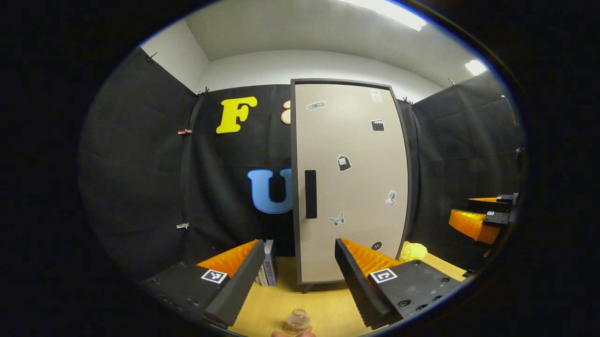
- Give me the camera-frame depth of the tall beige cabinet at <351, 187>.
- The depth is 16.2 inches.
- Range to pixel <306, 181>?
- The depth is 16.4 inches.
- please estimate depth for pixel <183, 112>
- I'd say 30.2 inches.
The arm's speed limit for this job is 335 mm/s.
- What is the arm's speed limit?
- The arm's speed limit is 335 mm/s.
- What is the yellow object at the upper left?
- A letter F
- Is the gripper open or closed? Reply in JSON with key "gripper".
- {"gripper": "open"}
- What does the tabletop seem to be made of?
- It seems to be made of light wood.
